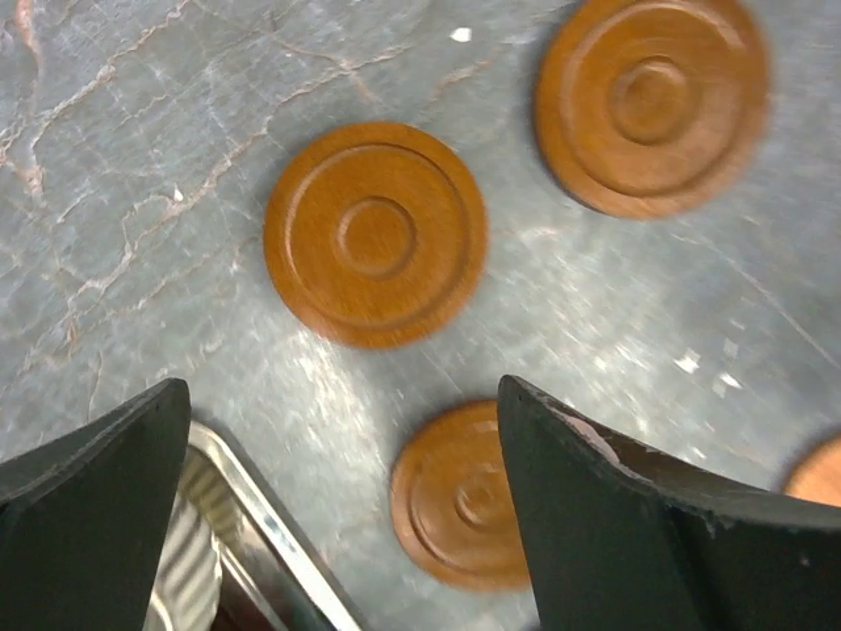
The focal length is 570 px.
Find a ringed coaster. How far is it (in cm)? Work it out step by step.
Pixel: (651, 115)
Edge pixels: (535, 109), (766, 109)
Apparent size = 766 - 535 = 231 px
Actual size: about 10.8 cm
Distance = focal length * actual size / apparent size = 570 * 10.8 / 231 = 26.6 cm
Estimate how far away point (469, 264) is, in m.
0.277
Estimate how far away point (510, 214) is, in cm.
28.4
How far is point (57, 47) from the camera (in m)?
0.273
